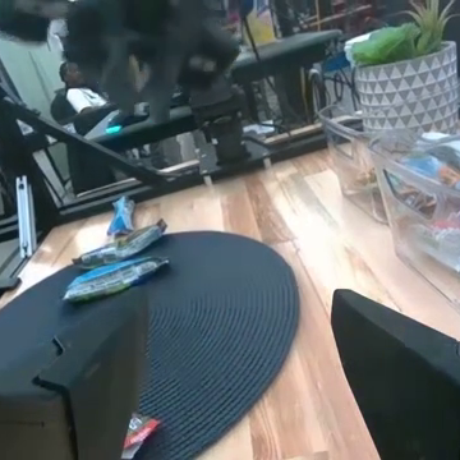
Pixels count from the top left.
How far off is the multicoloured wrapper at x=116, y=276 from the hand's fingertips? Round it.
40 centimetres
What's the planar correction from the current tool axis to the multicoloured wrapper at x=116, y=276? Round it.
11 centimetres left, 17 centimetres down
